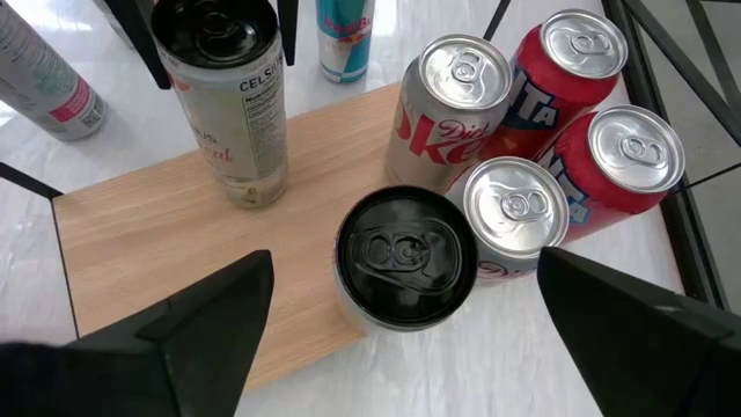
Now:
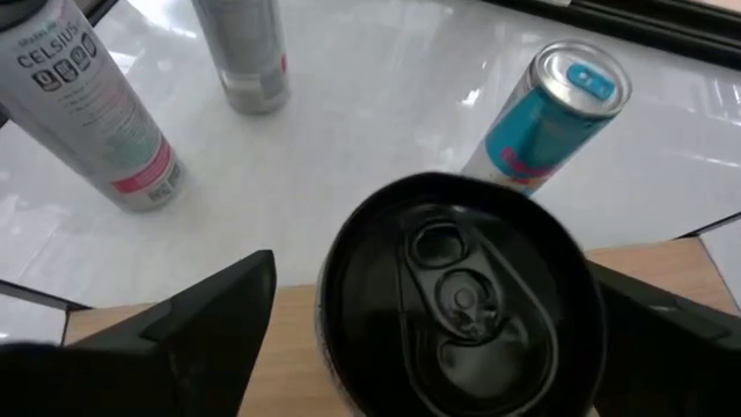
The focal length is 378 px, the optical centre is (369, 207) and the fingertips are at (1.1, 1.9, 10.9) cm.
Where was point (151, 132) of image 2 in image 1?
[65, 67]
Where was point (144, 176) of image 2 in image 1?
[73, 104]
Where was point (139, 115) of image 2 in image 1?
[51, 53]
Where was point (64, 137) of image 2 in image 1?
[1, 73]
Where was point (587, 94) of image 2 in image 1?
out of view
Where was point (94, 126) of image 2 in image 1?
[20, 62]
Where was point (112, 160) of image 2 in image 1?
[43, 90]
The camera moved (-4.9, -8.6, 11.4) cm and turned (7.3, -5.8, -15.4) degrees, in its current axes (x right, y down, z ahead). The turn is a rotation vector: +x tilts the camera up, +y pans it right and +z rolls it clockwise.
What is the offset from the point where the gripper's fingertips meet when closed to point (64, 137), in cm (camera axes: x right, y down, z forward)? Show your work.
Match in image 1: (1, 73)
Lens distortion: small
Without the rotation = (1, 73) rotated by (-7.3, 5.8, 15.4) degrees = (119, 57)
Disparity in y = 57 - 137 = -80 px
Pixels from centre = 57 - 207 = -150 px
Depth = (focal length * move down - pixels from centre * move ahead) / disparity = (378 * (-8.6) - (-150) * 11.4) / (-80) = (-3250.8 - (-1710)) / (-80) = -1540.8 / (-80) = 19.3 cm
Right of the camera ≈ -15.8 cm
Down from the camera ≈ -3.6 cm
From the fingertips = (right, down, depth) - fingertips = (-15.8, -3.6, 19.3) - (1.1, 1.9, 10.9) = (-16.9, -5.5, 8.4) cm
Is that point where the fingertips would close? no
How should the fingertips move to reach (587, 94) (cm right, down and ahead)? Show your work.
Match in image 1: out of view, so can't triangulate
Estimated depth ≈ 18.9 cm
Right of the camera = (x - centre x) * depth / focal length = (587 - 369) * 18.9 / 378 = 10.9 cm
Down from the camera = (y - centre y) * depth / focal length = (94 - 207) * 18.9 / 378 = -5.6 cm
From the fingertips = (right, down, depth) - fingertips = (10.9, -5.6, 18.9) - (1.1, 1.9, 10.9) = (9.8, -7.5, 8.0) cm
Is that point where the fingertips would close? no
